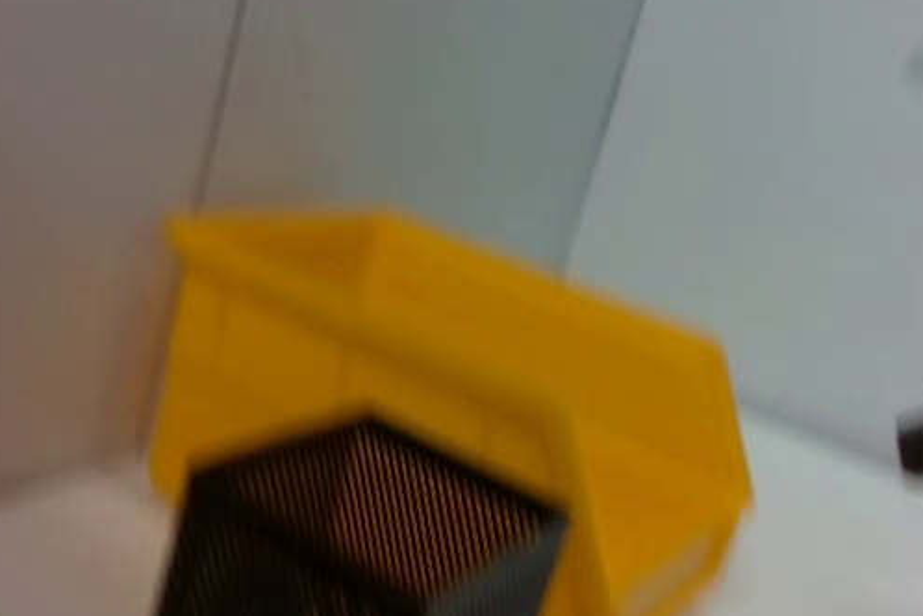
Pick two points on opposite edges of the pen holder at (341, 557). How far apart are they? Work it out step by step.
Real size ≈ 9.8 cm
Edges: (171, 553), (558, 553)
Size in the image = 558 − 171 = 387 px
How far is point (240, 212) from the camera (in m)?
0.494
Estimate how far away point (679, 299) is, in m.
0.795
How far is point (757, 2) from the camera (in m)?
0.764
